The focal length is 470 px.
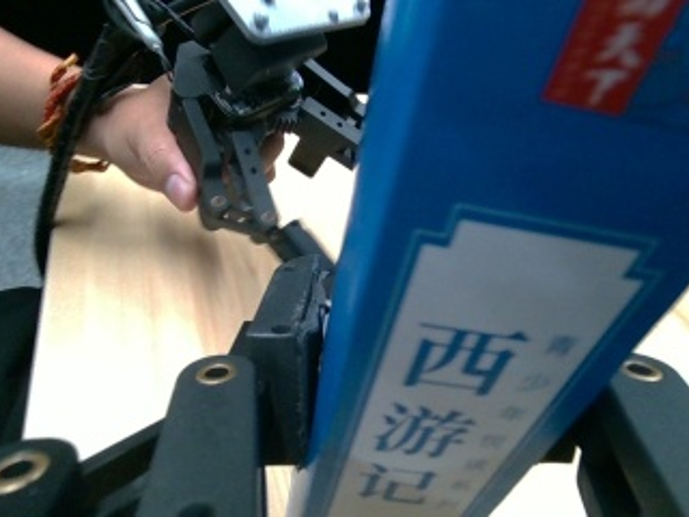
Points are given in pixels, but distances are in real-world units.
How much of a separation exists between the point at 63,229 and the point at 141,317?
0.100 meters

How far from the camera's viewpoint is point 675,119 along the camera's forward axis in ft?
0.122

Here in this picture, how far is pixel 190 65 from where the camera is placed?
0.683 ft

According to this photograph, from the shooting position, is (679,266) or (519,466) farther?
(519,466)

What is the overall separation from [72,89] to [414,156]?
0.934 feet

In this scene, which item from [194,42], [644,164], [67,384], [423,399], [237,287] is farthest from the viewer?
[237,287]

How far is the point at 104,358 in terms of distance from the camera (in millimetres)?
254

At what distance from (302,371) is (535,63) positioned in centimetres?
5.5

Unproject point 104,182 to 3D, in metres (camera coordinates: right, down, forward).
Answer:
(-0.187, -0.060, 0.370)

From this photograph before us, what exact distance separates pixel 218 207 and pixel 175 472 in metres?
0.157

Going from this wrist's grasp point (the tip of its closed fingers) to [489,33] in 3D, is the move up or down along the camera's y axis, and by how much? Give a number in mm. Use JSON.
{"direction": "up", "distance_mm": 24}

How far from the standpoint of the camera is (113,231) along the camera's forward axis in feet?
1.084

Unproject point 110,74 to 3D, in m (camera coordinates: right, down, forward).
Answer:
(-0.120, -0.095, 0.244)

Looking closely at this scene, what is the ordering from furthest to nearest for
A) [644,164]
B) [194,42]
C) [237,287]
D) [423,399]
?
[237,287] > [194,42] > [423,399] > [644,164]

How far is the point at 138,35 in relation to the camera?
0.214 m

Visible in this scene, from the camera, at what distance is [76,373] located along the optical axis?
0.801ft

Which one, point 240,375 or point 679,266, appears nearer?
point 679,266

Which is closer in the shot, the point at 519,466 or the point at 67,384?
the point at 519,466

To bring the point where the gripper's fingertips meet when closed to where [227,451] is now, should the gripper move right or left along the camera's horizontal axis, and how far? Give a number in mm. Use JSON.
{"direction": "left", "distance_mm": 26}

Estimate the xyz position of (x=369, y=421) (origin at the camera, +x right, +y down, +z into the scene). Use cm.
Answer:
(0.4, 2.3, 6.6)

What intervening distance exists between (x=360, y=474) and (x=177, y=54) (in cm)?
20.0

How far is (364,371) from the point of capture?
0.060m

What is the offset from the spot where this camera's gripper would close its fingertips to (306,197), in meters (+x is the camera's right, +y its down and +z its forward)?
(-0.045, -0.060, 0.295)

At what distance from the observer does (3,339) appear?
31.8cm

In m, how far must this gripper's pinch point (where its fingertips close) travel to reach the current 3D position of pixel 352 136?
0.146

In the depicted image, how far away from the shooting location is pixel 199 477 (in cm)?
5.1
